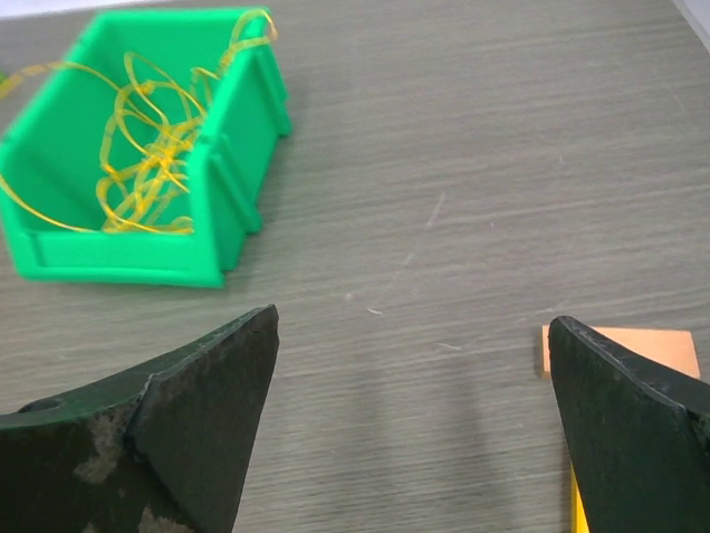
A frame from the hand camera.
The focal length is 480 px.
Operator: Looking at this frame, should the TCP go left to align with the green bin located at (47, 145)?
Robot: Yes
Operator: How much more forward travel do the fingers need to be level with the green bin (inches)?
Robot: Something like 5.7 in.
